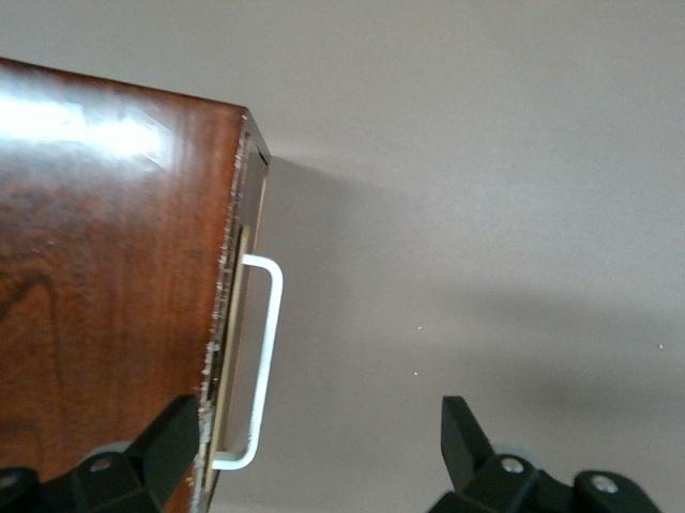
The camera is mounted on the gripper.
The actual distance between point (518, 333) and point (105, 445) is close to 43cm.
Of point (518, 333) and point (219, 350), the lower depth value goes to point (219, 350).
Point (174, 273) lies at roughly 24cm from the camera.
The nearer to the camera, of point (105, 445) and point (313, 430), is point (105, 445).
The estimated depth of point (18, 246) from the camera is 23cm.
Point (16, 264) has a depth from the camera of 23cm.
